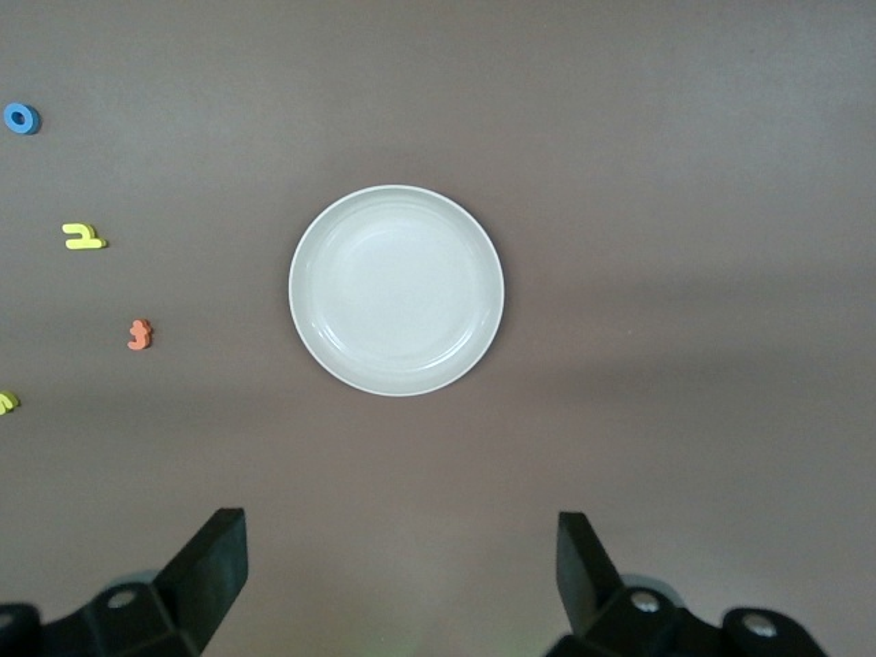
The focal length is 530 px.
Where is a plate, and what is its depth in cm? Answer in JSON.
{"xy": [397, 286], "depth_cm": 50.5}
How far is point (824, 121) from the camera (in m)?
0.468
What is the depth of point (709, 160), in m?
0.478
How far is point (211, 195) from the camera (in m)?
0.489
